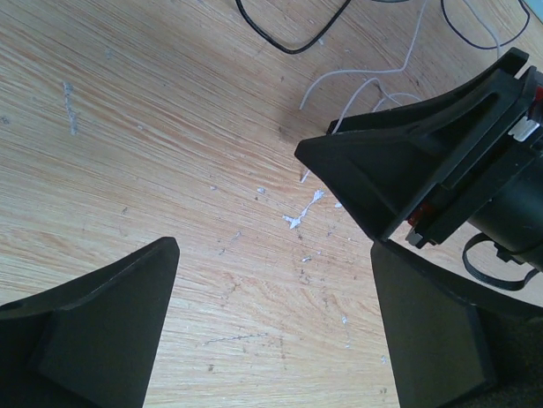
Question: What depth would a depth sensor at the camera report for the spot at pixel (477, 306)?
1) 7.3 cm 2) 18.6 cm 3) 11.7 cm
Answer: 1

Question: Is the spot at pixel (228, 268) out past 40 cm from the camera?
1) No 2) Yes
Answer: 1

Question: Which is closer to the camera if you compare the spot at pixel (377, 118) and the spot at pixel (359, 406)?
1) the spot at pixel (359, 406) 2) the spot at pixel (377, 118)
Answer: 2

